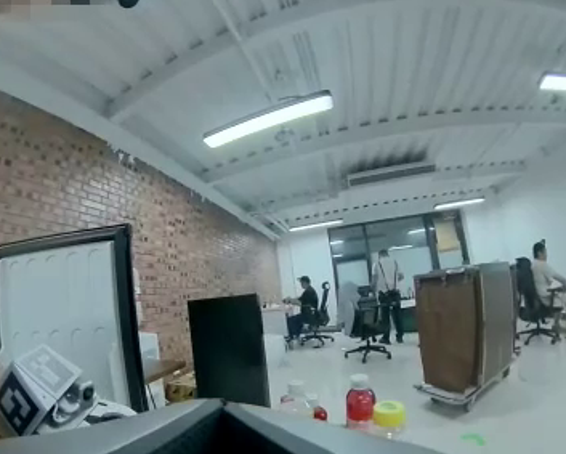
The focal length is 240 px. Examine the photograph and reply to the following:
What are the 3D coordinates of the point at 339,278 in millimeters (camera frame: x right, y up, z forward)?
(1091, -949, 4591)

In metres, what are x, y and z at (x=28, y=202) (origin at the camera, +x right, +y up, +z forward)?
(-1.530, 0.245, 1.003)

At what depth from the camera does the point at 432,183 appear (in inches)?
182.57

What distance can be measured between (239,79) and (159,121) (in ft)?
3.141

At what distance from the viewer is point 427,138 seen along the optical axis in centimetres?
342.8

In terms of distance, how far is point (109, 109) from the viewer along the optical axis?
1.868 meters

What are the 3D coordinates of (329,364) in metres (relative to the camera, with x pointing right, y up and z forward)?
(0.687, -1.788, 2.902)

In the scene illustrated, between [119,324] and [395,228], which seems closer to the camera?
[119,324]

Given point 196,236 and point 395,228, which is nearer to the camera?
point 196,236

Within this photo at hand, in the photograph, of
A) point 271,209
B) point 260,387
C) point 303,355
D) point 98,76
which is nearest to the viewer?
point 260,387

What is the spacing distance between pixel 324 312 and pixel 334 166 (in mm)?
2543

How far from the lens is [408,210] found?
4827 millimetres

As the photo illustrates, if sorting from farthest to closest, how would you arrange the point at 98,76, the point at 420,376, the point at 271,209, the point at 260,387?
the point at 271,209 > the point at 420,376 > the point at 98,76 > the point at 260,387

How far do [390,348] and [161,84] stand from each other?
14.187 feet

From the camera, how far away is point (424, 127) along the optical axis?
9.539 feet

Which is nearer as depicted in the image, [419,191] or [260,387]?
[260,387]

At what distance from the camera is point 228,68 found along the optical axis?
1976 mm

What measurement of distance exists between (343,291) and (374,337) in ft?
3.111

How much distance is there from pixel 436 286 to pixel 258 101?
230.3 cm

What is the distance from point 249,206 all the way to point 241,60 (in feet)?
9.629

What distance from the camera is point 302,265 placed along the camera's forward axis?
4628 millimetres

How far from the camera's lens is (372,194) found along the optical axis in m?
4.794

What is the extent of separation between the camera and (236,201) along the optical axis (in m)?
4.449
